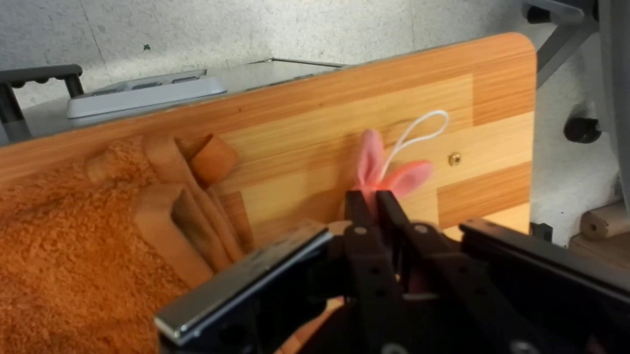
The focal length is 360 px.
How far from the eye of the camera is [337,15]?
0.72 m

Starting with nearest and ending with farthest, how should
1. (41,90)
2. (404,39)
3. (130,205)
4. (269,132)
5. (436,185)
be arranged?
(130,205) → (269,132) → (436,185) → (41,90) → (404,39)

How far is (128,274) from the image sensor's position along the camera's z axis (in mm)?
148

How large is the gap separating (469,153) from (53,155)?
202 millimetres

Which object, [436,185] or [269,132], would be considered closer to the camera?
[269,132]

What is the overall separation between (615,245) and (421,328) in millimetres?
1218

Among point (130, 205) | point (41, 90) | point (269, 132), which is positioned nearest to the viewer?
point (130, 205)

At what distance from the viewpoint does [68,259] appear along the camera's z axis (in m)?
0.15

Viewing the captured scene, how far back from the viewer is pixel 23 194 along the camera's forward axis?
147 millimetres

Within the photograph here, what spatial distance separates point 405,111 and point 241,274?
0.12 meters

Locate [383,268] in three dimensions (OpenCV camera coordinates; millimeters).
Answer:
(19, 25, 98)

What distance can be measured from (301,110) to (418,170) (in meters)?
0.07

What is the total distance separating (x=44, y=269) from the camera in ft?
0.48

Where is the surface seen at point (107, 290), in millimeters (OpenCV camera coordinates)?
(-87, 48, 151)

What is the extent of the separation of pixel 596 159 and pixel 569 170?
8.6cm

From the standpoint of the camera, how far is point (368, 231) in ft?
0.41

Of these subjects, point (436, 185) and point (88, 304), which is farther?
point (436, 185)

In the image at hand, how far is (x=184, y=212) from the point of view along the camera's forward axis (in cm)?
15.2

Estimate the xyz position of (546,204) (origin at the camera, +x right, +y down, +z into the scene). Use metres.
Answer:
(0.644, 0.075, 1.001)

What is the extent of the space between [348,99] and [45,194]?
0.449ft

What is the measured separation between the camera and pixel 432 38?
784mm

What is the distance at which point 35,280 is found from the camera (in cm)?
14.7

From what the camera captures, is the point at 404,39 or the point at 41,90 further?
the point at 404,39
